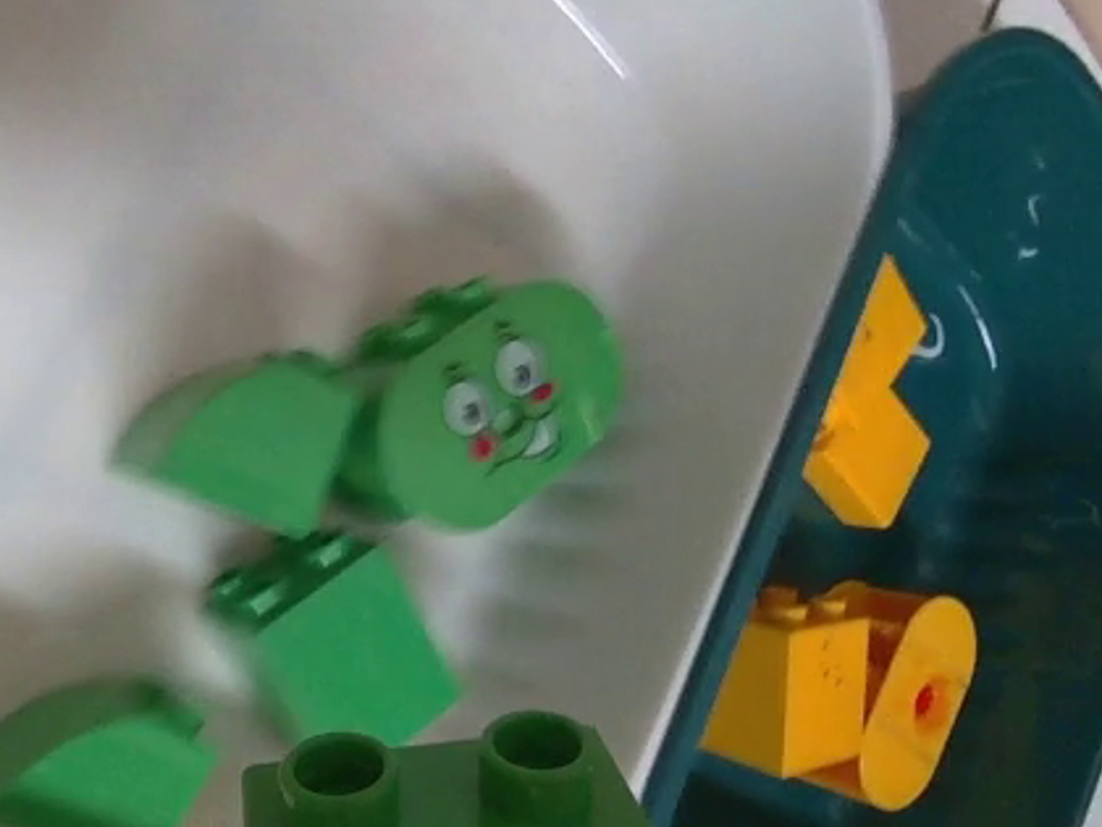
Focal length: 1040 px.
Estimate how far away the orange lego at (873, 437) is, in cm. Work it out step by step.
Real size ≈ 6.2 cm
Opposite edges: (842, 519), (921, 313)
Size in the image = √((921 − 842)² + (519 − 313)²) = 221 px
Distance = focal length × real size ÷ size in the image = 1040 × 6.2 ÷ 221 = 29.2 cm
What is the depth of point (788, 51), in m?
0.220
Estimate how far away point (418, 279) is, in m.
0.234
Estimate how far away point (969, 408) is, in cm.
33.6
